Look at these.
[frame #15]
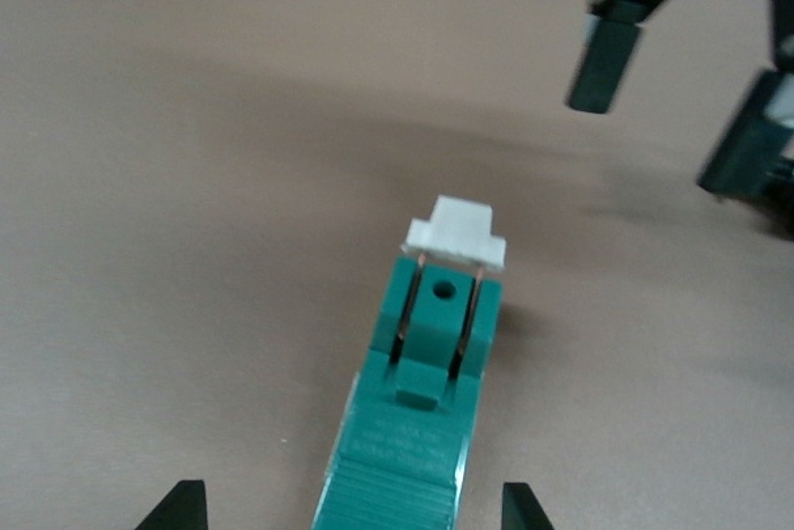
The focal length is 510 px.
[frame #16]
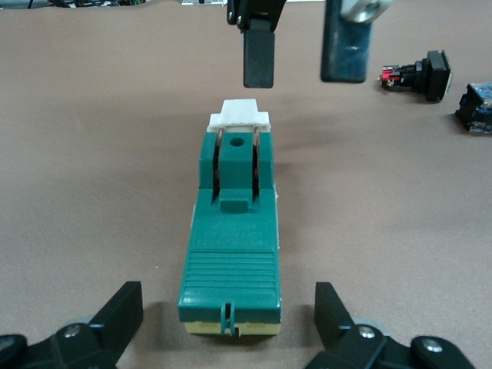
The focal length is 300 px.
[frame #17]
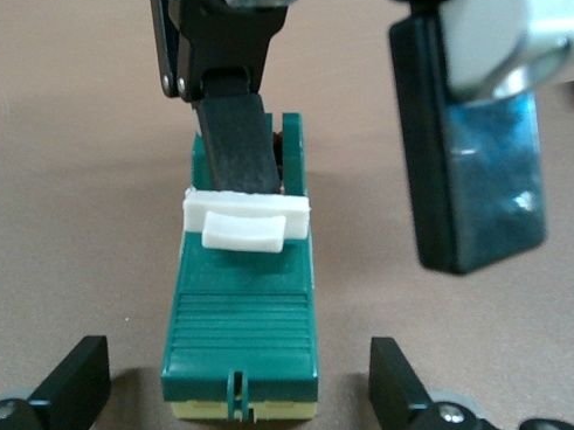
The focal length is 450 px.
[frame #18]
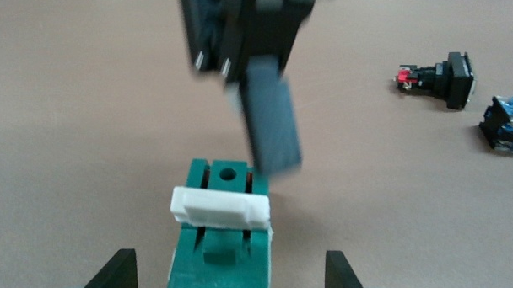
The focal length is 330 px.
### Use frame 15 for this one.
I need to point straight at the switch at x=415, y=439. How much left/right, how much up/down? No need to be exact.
right: 2 cm / up: 2 cm

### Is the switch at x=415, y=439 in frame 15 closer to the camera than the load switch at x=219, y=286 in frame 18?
no

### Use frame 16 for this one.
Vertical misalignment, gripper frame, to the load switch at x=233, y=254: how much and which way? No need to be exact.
up: 3 cm

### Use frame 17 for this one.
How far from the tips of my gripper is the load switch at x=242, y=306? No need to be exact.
4 cm

